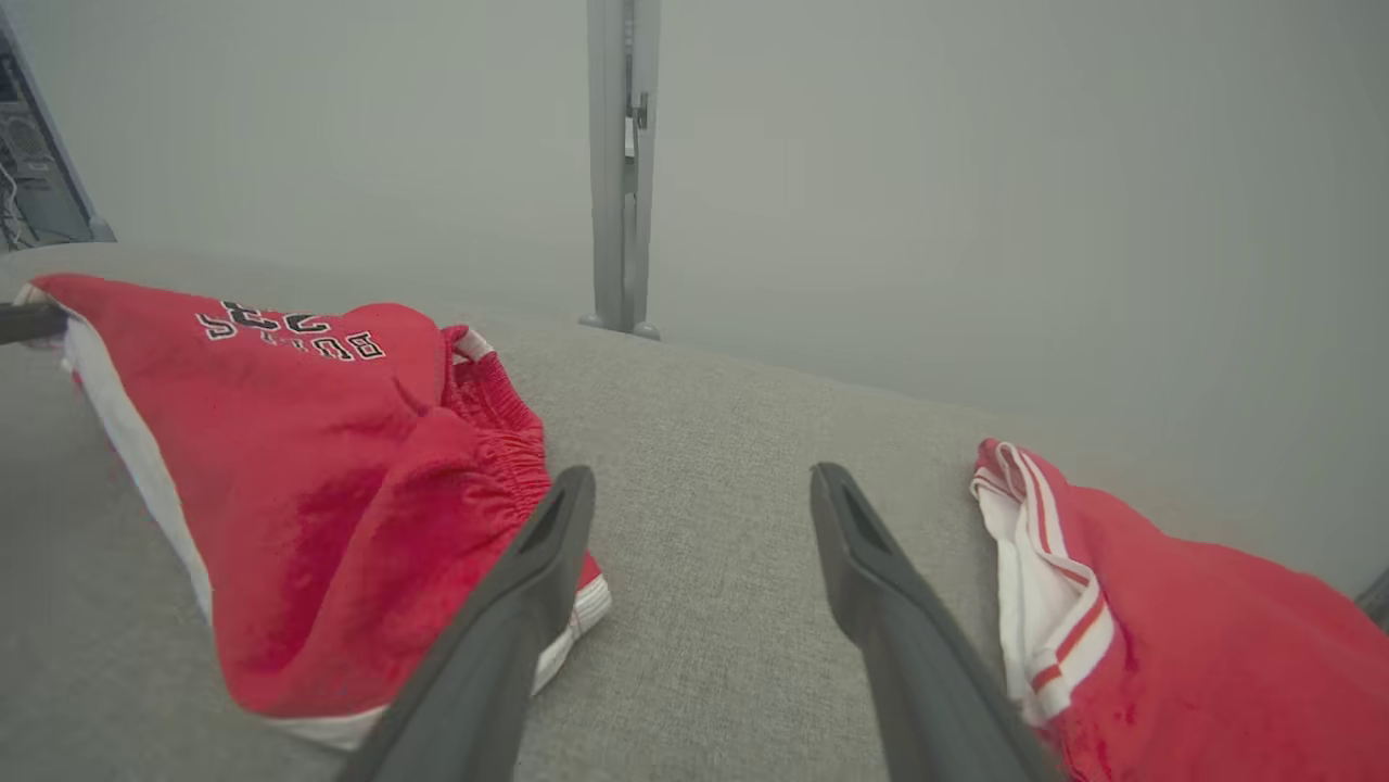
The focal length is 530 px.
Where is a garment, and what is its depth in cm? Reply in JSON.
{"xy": [316, 456], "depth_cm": 15.2}
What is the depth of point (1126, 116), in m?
0.456
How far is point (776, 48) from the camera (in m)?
0.512
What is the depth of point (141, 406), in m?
0.174
